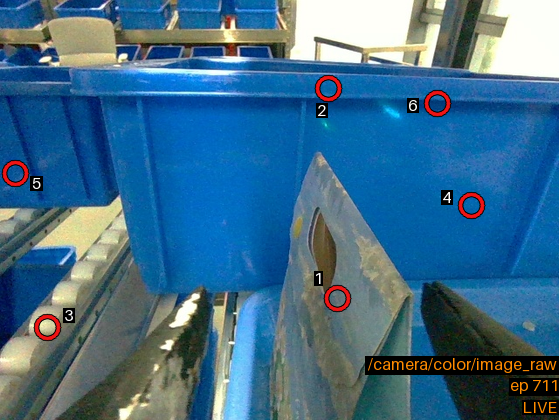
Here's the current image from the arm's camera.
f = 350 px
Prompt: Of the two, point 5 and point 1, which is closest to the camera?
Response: point 1

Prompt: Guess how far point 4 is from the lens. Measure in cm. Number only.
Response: 27.7

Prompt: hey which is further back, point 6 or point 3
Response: point 3

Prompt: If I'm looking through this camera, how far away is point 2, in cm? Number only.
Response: 21.7

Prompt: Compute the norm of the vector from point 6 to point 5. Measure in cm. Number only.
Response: 52.1

